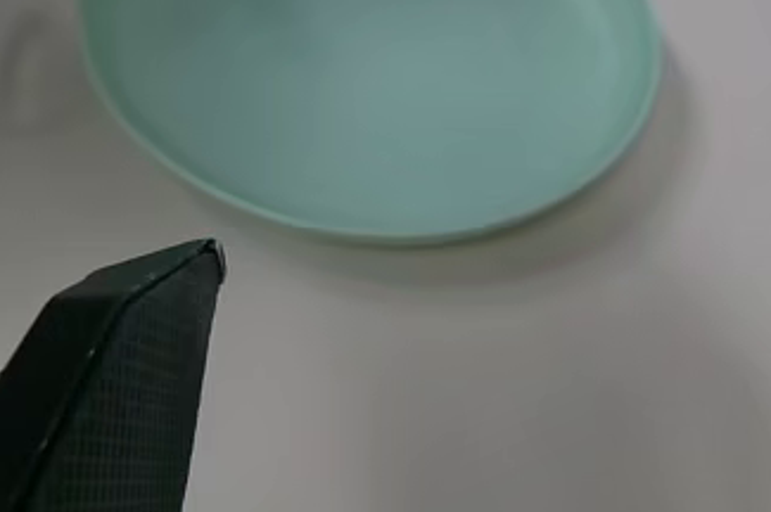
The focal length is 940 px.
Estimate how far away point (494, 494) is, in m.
0.236
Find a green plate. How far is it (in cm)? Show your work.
Location: (392, 48)
Edge pixels: (84, 32), (655, 32)
Size in pixels = 655 - 84 = 571 px
Real size ≈ 19.4 cm
Depth = focal length · real size / size in pixels = 940 · 19.4 / 571 = 31.9 cm
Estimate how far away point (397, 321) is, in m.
0.264
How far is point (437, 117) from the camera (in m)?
0.319
